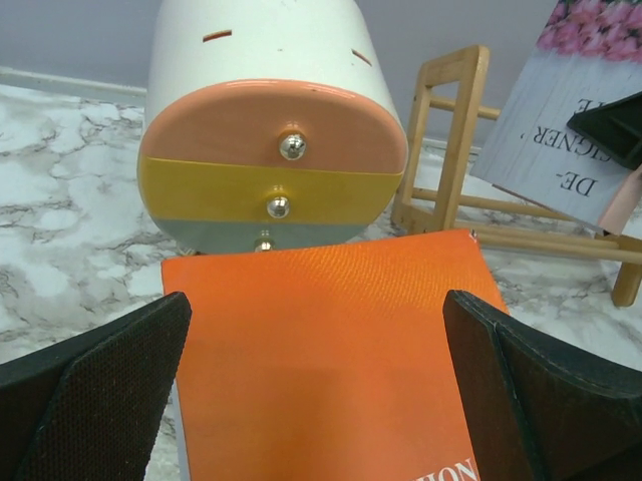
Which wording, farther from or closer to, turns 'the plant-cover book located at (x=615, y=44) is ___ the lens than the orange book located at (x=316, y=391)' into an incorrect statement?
Closer to
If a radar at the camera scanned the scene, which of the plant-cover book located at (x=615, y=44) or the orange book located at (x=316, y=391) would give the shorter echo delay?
The orange book
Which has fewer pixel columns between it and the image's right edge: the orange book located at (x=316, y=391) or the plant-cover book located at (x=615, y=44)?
The plant-cover book
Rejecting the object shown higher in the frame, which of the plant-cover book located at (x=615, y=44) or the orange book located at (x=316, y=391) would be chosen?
The orange book
